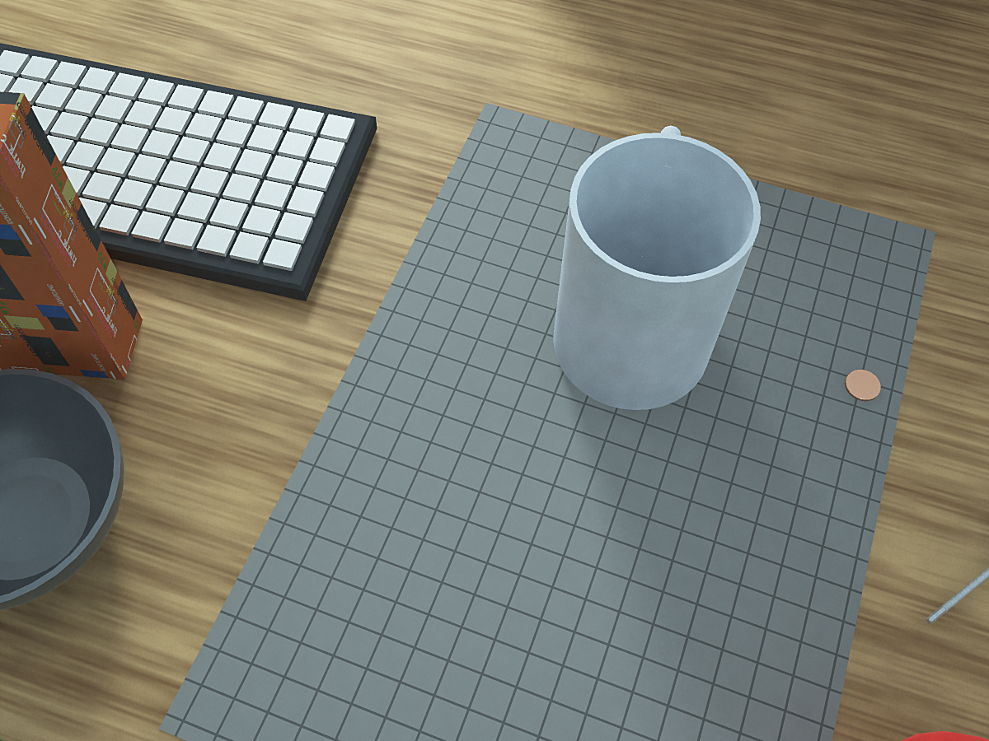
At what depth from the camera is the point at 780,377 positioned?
539 mm

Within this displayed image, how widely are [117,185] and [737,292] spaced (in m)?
0.352

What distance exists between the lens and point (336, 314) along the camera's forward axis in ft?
1.824

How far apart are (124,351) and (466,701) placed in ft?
0.819

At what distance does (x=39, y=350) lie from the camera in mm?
513

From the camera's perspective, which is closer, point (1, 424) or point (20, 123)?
point (20, 123)

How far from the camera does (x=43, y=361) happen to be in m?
0.523

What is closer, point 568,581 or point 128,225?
point 568,581

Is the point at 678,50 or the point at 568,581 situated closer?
the point at 568,581

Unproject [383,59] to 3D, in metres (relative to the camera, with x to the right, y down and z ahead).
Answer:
(-0.071, -0.198, 0.653)

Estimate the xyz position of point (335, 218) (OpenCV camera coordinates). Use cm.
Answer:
(-8.9, -8.6, 57.8)

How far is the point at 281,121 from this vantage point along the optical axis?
60.3 centimetres

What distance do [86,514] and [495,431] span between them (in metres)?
0.202

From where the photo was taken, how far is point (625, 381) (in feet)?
1.656

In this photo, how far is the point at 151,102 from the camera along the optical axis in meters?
0.612

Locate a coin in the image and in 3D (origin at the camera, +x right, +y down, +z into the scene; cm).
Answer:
(862, 385), at (19.2, 0.8, 53.5)

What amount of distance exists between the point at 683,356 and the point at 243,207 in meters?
0.258

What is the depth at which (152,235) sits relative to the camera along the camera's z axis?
56.0cm
